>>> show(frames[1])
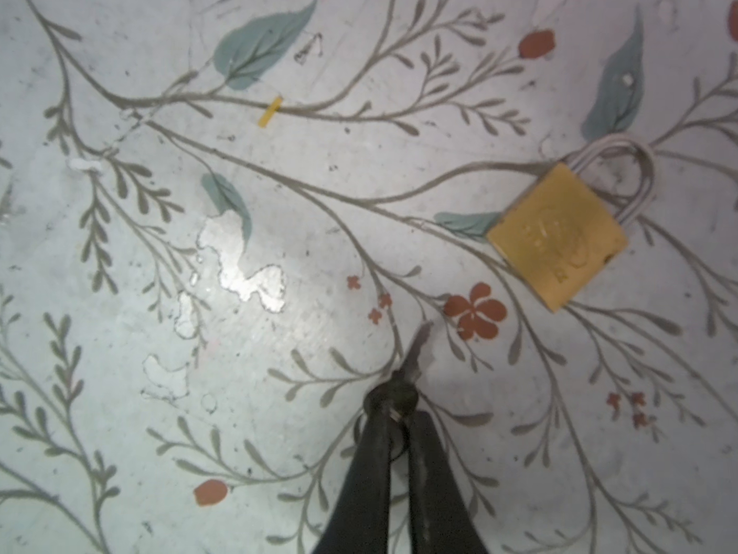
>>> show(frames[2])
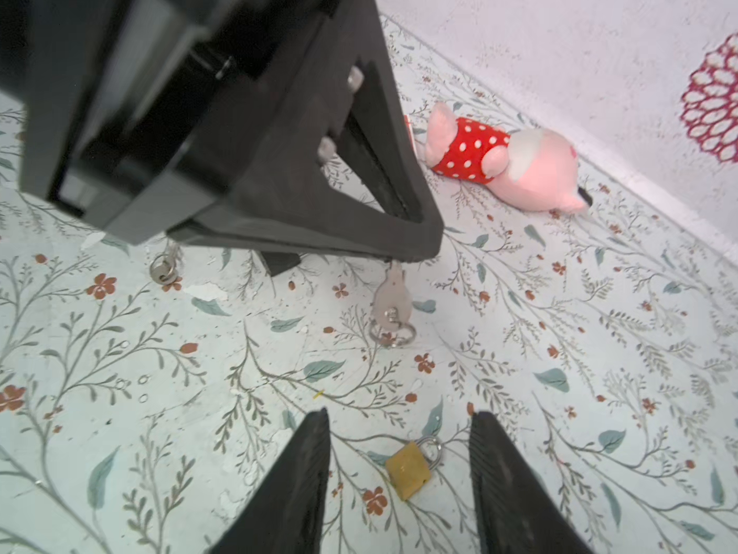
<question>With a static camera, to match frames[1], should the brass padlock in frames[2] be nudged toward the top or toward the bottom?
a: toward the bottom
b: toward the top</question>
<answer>b: toward the top</answer>
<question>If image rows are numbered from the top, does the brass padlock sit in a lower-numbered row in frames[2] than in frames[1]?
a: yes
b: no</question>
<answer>b: no</answer>
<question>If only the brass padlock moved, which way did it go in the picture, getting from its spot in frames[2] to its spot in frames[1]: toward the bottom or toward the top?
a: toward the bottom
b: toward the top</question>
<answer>b: toward the top</answer>
